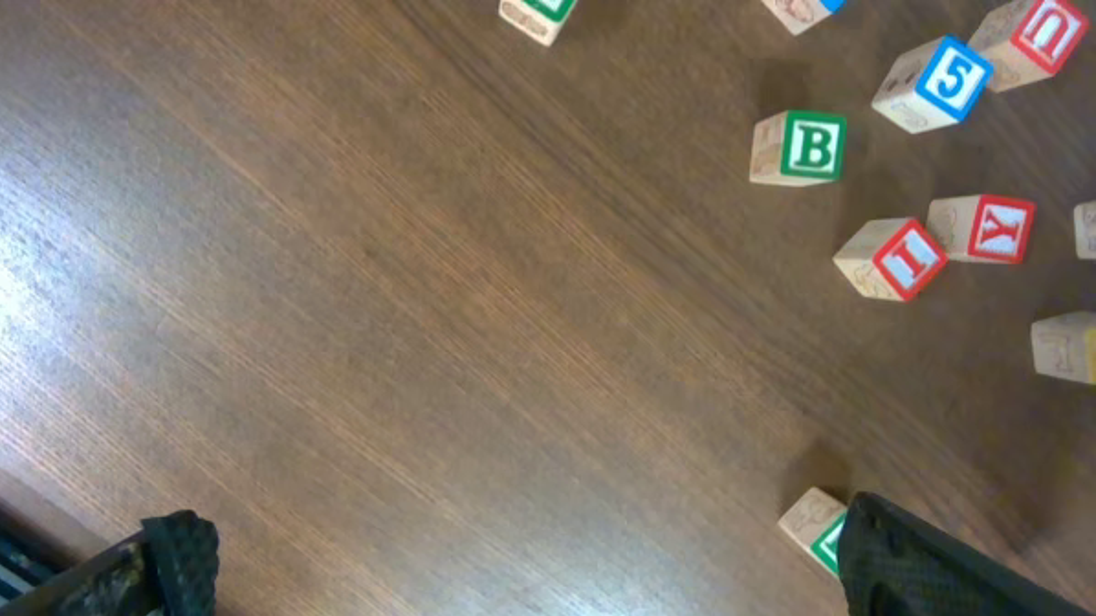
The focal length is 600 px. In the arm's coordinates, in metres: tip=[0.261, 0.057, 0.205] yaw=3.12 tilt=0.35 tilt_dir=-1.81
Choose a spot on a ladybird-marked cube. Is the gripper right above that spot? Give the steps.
Ladybird-marked cube: at (935, 83)
Where the gripper would land: (475, 350)
Error right in the picture ≈ 0.215 m
Error up in the picture ≈ 0.134 m
Picture right, in the arm's axes = (cos(yaw), sin(yaw)) = (cos(3.12), sin(3.12)) = (-1.000, 0.022)
Picture up, in the arm's axes = (-sin(yaw), cos(yaw)) = (-0.022, -1.000)
Move = error right × picture right + error up × picture up = 0.215 × (-1.000, 0.022) + 0.134 × (-0.022, -1.000) = (-0.218, -0.129) m
Target = tip + move = (0.261, 0.057) + (-0.218, -0.129) = (0.043, -0.072) m
Length of the move = √((-0.218)² + (-0.129)²) = 0.253 m
Lined up (within 0.02 m)? 0.253 ≥ 0.02, so no
